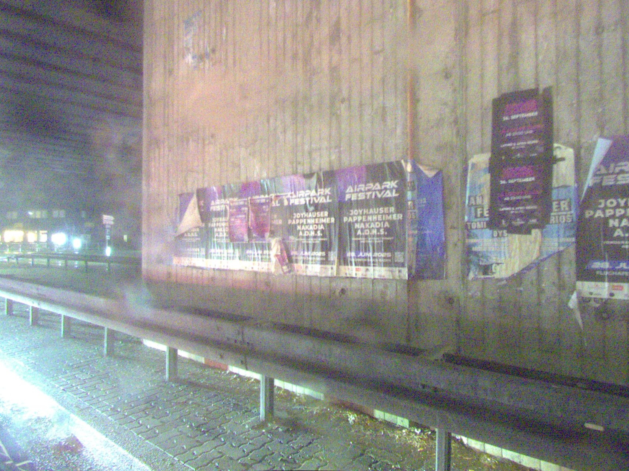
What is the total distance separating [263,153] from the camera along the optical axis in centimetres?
367

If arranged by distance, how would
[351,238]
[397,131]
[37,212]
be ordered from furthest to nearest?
1. [37,212]
2. [351,238]
3. [397,131]

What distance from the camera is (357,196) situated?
119 inches

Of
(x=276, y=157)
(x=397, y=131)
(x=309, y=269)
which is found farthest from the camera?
(x=276, y=157)

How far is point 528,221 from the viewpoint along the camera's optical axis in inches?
90.7

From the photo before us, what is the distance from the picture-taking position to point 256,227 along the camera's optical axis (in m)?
3.65

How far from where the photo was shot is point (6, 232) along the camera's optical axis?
5795cm

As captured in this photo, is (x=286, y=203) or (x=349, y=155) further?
(x=286, y=203)

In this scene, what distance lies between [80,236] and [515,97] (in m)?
64.0

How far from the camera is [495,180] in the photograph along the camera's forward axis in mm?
2456

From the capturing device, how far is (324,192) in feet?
10.4

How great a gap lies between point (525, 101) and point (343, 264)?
5.24ft

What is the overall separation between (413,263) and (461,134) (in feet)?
2.91

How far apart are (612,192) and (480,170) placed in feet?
2.22

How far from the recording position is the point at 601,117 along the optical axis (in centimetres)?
212

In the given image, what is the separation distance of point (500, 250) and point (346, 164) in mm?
1245

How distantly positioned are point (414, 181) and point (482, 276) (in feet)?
2.49

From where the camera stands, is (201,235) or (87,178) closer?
(201,235)

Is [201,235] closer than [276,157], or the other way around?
[276,157]

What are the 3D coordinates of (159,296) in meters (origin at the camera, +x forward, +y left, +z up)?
(9.75, 3.91, -1.48)

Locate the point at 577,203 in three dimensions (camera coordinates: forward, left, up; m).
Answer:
(2.19, -1.43, 0.17)

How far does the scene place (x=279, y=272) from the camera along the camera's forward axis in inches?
136

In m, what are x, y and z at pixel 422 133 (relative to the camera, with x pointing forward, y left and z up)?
(2.75, -0.74, 0.69)
